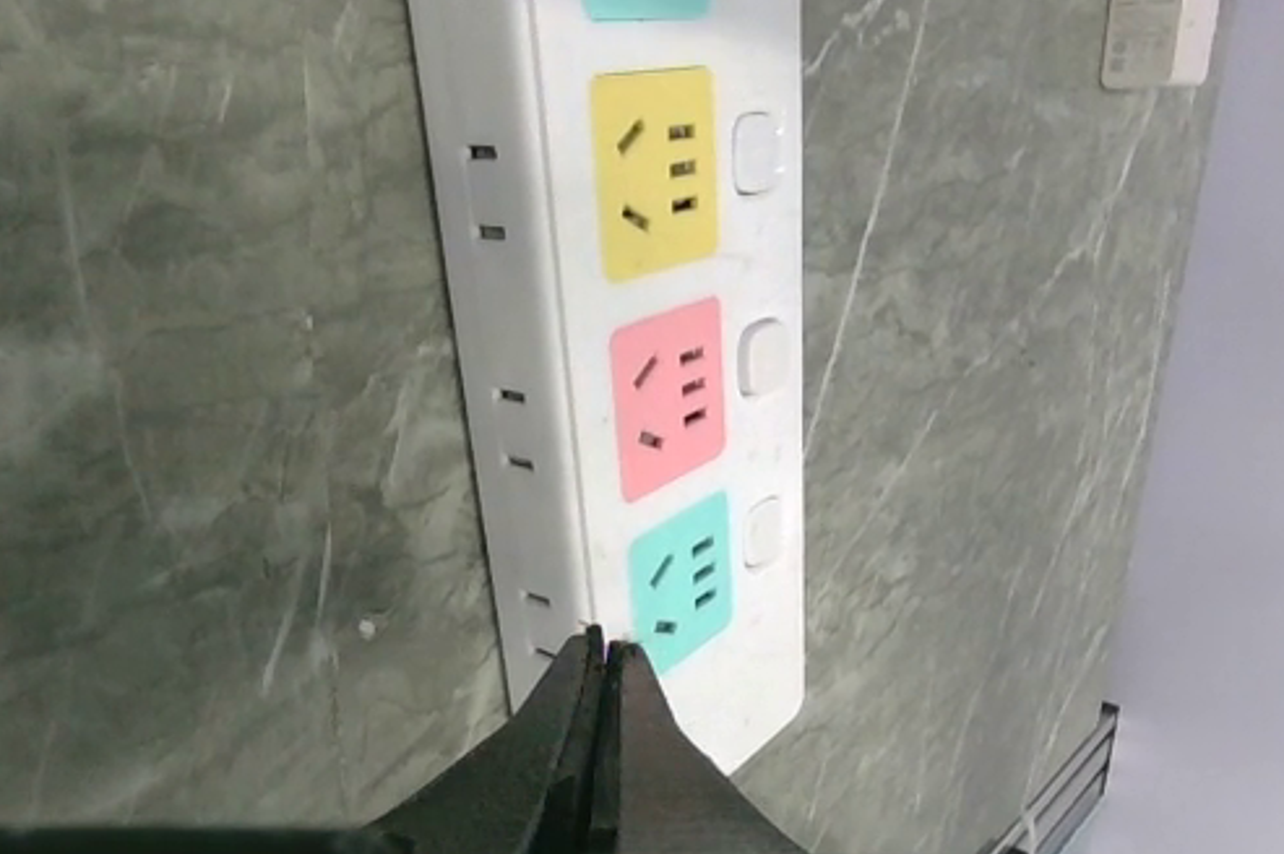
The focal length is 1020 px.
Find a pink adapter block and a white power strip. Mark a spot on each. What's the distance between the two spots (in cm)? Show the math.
Pink adapter block: at (668, 358), depth ≈ 19.5 cm
White power strip: at (610, 149), depth ≈ 17.1 cm
Gap in the image plane ≈ 3.3 cm
Depth gap = 19.5 − 17.1 = 2.4 cm
Total distance = √(gap in the image plane² + depth gap²) = √(3.3² + 2.4²) = 4.1 cm
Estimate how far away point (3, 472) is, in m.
0.14
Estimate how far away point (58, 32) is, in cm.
13.1
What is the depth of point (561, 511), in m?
0.19
